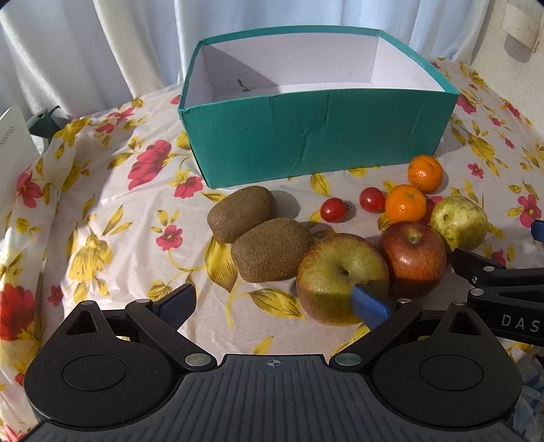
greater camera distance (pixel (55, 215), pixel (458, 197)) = pixel (55, 215)
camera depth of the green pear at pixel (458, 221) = 18.4 centimeters
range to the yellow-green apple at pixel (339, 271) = 16.9 centimeters
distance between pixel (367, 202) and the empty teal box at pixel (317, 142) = 7.8 centimeters
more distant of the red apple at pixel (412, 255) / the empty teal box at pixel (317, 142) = the empty teal box
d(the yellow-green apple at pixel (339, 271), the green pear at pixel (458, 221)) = 12.7 centimeters
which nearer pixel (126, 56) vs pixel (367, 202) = pixel (367, 202)
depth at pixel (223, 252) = 24.2 centimeters
